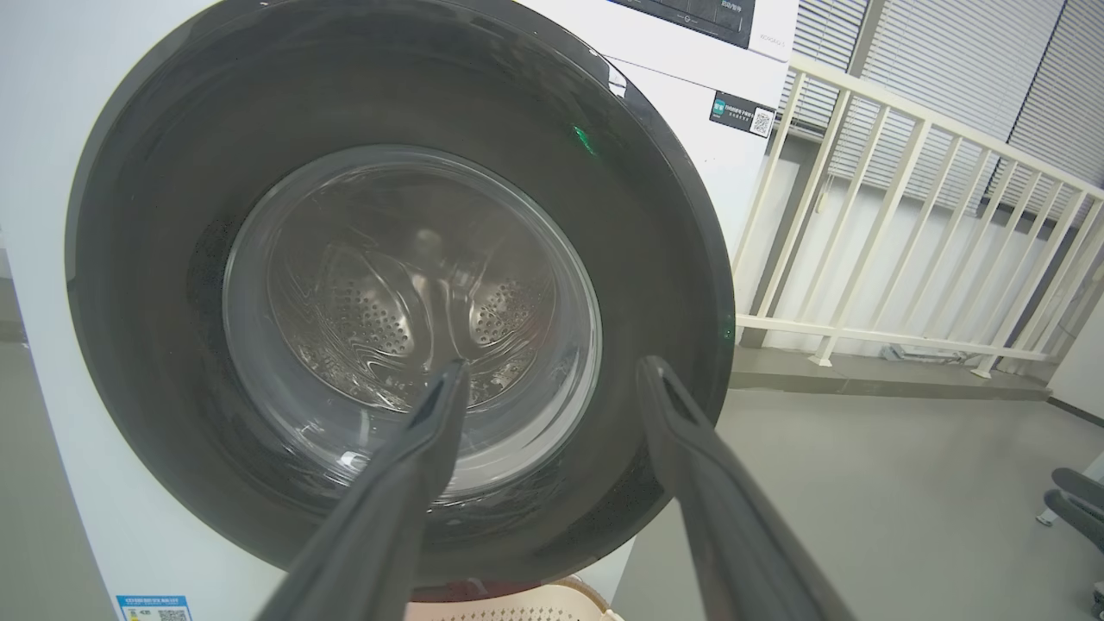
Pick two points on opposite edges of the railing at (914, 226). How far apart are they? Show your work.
True size ≈ 88.7 cm
Opposite edges: (863, 340), (960, 124)
Apparent size = sqrt((960 - 863)^2 + (340 - 124)^2) = 237 px
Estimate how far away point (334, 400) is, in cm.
42.4
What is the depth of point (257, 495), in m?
0.369
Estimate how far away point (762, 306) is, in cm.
167.7
